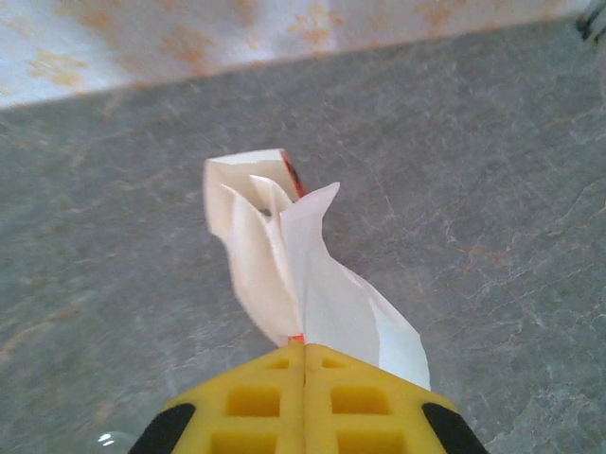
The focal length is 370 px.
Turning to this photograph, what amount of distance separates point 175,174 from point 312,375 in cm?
35.8

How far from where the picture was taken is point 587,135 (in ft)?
1.27

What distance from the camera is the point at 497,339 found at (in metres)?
0.32

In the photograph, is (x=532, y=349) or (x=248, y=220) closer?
(x=248, y=220)

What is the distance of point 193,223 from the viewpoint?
372 millimetres

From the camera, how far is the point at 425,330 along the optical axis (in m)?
0.33

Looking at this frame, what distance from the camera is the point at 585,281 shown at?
0.34 meters

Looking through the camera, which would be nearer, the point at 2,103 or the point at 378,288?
the point at 378,288

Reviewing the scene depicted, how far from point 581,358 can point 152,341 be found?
0.38 metres

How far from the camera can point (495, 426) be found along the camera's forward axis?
0.30 metres

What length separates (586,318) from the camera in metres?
0.33

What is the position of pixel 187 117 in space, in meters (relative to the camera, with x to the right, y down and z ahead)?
(-0.135, -0.120, 0.415)

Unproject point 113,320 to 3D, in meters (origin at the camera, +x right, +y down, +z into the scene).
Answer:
(-0.181, 0.090, 0.343)

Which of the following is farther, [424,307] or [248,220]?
[424,307]

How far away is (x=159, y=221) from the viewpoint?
374 millimetres

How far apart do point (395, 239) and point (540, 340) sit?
0.15 m

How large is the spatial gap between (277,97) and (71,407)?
1.190ft

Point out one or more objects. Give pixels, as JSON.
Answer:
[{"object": "white coffee filter", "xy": [284, 265]}]
